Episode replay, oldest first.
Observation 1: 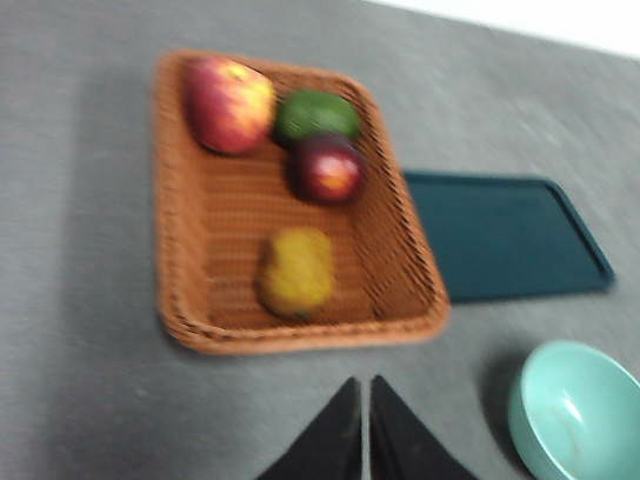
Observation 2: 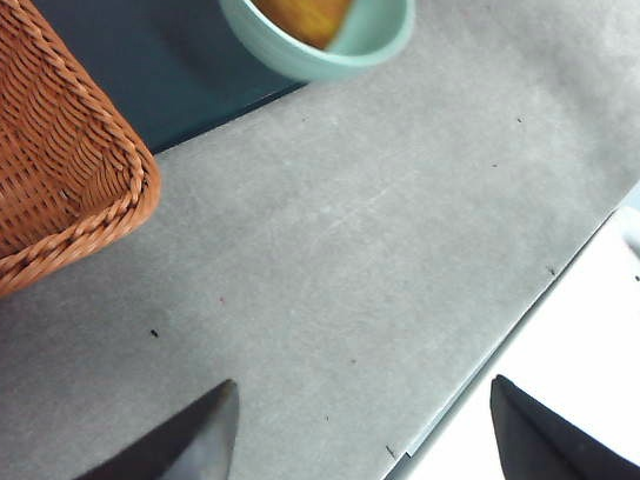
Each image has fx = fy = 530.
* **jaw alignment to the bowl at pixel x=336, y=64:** 2 centimetres left, 7 centimetres up
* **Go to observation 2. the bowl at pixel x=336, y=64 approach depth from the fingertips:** 26 centimetres
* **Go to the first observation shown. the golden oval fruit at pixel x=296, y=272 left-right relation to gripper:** left
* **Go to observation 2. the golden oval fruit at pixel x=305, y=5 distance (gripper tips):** 34 centimetres
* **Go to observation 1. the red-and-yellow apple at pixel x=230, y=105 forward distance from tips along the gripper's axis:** 34 centimetres
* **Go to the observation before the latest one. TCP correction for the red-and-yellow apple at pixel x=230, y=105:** 11 centimetres left, 4 centimetres up
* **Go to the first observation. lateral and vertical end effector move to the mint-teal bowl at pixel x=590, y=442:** 18 centimetres right, 22 centimetres down
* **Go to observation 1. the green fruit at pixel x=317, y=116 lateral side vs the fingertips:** left
